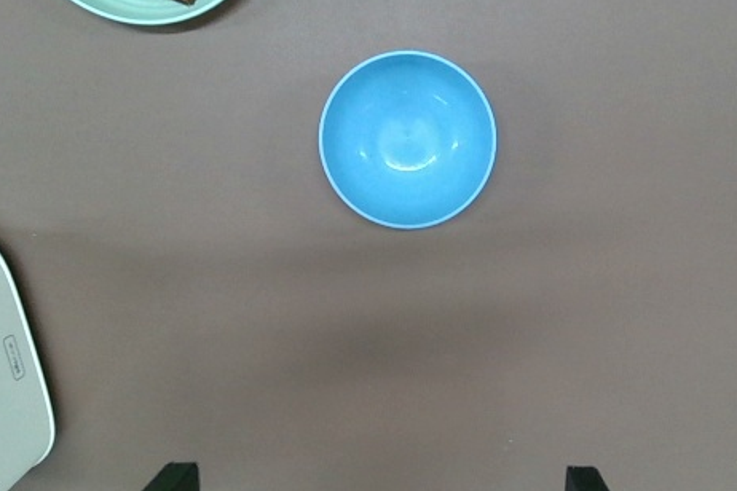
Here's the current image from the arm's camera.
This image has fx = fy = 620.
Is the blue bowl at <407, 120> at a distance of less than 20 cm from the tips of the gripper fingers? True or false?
False

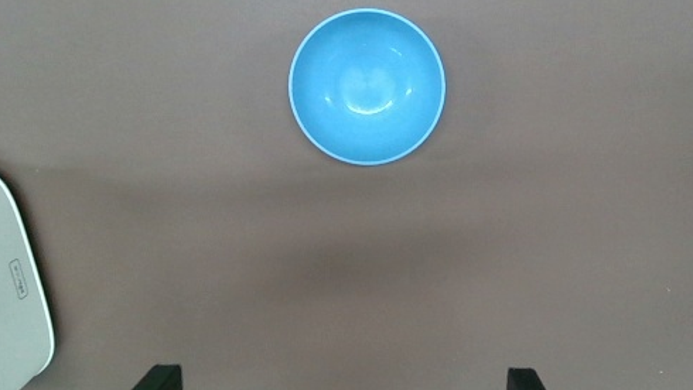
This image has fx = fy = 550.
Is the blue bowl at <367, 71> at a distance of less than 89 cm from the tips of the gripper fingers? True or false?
True

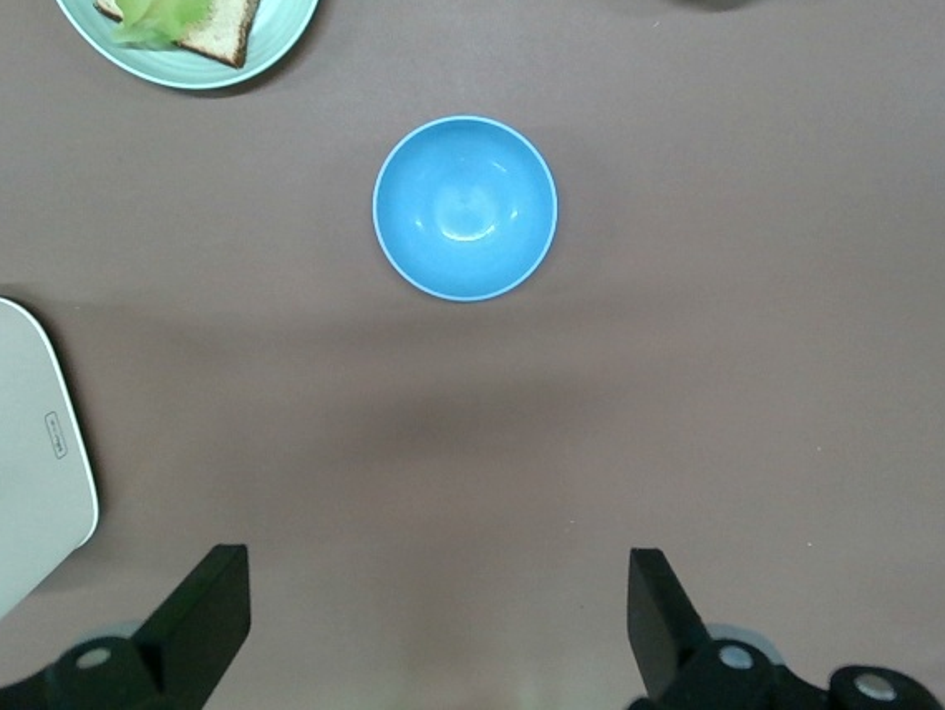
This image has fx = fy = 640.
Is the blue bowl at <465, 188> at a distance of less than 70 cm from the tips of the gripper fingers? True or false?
True

